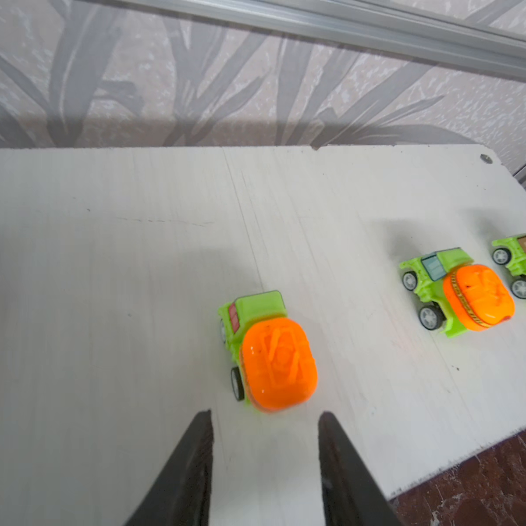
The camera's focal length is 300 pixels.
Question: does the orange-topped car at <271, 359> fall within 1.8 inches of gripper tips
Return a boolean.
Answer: True

